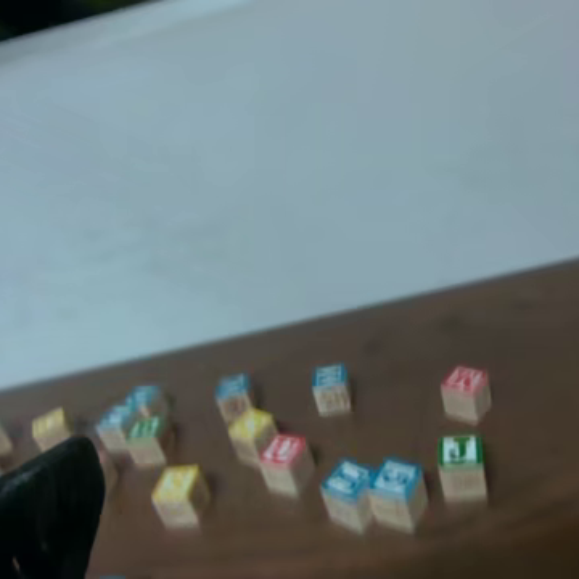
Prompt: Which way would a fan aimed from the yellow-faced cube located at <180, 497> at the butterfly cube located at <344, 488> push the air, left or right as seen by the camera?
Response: right

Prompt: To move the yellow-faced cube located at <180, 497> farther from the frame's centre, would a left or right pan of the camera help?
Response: right

